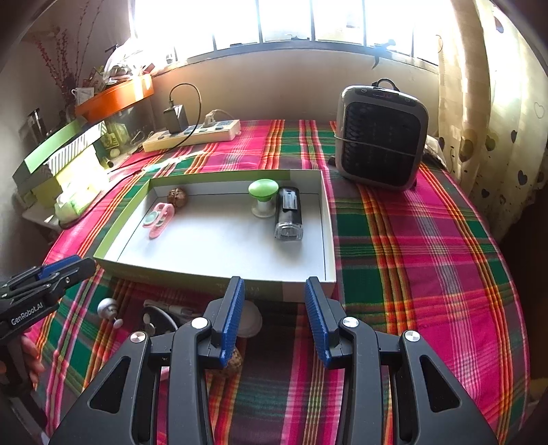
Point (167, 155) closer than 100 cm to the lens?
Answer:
Yep.
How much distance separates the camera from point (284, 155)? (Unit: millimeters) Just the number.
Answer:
334
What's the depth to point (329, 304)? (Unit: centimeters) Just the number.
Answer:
9
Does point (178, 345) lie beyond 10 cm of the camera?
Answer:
Nope.
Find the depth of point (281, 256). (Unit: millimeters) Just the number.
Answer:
197
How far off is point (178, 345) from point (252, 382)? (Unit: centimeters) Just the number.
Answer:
9
